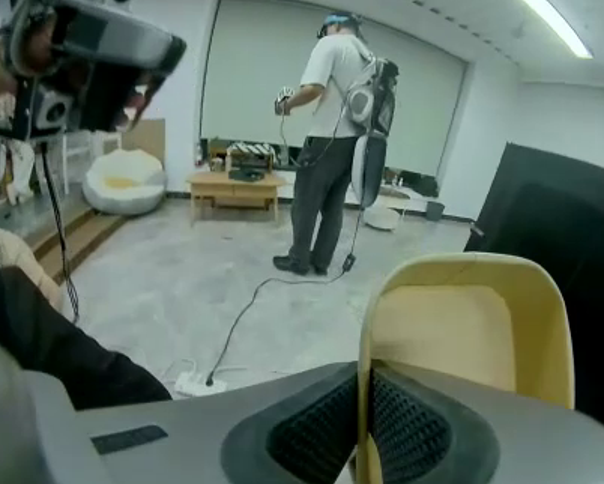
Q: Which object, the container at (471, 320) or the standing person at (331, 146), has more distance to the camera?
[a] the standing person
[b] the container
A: [a]
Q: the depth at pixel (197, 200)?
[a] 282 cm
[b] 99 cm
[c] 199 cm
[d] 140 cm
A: [a]
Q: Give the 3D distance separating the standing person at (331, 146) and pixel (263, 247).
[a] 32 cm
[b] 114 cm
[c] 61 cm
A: [b]
